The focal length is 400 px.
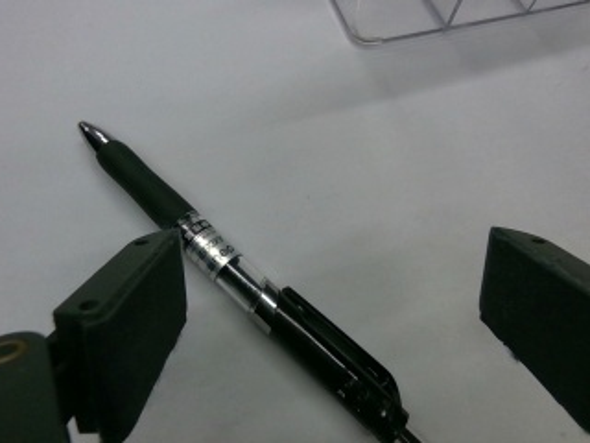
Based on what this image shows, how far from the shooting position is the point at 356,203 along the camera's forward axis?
0.14 metres

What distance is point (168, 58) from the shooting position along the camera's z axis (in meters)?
0.16

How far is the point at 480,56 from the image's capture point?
0.17 meters

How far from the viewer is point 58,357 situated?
63 mm

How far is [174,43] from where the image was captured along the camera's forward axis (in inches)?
6.54

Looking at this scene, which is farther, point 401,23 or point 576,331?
point 401,23

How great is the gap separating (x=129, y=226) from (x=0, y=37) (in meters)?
0.10

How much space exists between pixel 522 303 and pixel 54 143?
6.03 inches

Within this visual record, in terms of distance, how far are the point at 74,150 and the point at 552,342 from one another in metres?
0.15

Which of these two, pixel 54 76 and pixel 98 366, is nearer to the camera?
pixel 98 366

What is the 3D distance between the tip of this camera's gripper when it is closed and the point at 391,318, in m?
0.03

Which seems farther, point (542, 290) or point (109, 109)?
point (109, 109)

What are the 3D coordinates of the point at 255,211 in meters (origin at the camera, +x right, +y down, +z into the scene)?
(-0.013, -0.003, 0.136)

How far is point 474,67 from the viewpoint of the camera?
0.553 feet

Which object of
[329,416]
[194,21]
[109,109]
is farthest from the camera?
[194,21]

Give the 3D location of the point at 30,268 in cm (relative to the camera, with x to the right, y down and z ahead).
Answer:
(-8.2, 1.5, 12.4)

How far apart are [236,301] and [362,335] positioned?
0.129ft

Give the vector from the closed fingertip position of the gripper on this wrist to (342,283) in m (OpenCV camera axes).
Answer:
(0.003, 0.012, 0.014)

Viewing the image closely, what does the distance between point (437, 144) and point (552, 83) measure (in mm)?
64

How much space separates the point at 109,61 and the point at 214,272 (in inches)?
3.99

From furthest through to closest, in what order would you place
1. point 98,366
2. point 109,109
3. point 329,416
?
point 109,109 > point 329,416 > point 98,366

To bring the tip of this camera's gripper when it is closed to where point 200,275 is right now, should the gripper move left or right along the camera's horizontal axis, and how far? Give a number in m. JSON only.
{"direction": "left", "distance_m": 0.041}

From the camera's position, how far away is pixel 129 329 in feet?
0.23

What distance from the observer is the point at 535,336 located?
7.7cm

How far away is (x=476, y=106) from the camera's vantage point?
0.524 feet

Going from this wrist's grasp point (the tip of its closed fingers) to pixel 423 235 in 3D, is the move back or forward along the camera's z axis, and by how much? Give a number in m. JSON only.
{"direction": "forward", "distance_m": 0.022}

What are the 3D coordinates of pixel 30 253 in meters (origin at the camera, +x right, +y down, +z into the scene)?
(-0.083, 0.010, 0.126)
